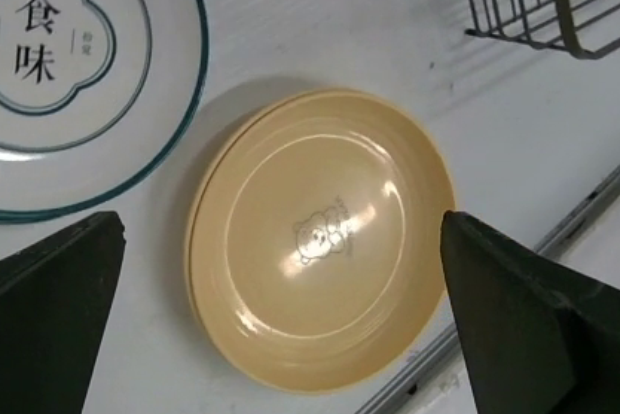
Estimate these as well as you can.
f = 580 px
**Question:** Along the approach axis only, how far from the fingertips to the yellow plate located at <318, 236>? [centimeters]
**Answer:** 13.1 centimeters

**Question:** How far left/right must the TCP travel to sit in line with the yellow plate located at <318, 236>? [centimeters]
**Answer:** right 1.9 centimeters

